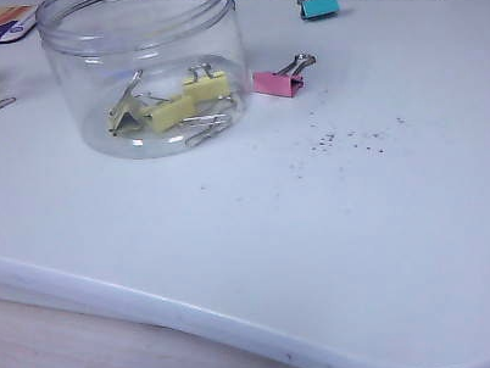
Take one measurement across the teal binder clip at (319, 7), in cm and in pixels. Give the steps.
True size ≈ 2.9 cm
Endpoints: (300, 9), (339, 6)
Apparent size = √((339 − 300)² + (9 − 6)²) = 39 px
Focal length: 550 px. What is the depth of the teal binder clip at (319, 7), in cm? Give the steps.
Depth = focal length × true size / apparent size = 550 × 2.9 / 39 = 40.9 cm
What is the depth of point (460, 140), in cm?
27.2
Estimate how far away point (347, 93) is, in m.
0.318
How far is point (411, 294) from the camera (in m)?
0.200
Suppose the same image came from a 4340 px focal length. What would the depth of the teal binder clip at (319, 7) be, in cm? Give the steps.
Depth = focal length × true size / apparent size = 4340 × 2.9 / 39 = 322.7 cm
